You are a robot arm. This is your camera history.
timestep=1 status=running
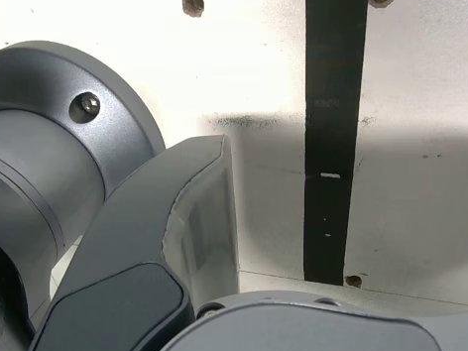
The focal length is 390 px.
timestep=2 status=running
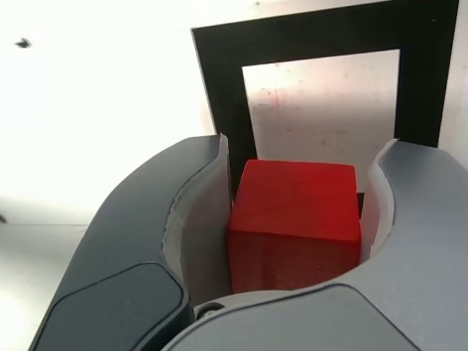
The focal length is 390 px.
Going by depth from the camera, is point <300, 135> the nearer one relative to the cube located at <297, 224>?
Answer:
no
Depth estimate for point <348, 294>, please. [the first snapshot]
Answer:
0.204 m
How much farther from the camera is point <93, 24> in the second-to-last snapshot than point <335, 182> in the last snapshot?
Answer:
0.025 m
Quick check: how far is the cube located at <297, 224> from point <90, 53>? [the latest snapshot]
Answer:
0.120 m
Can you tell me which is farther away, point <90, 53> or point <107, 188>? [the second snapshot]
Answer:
point <107, 188>
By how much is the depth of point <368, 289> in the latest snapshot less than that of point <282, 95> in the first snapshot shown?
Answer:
0.089 m
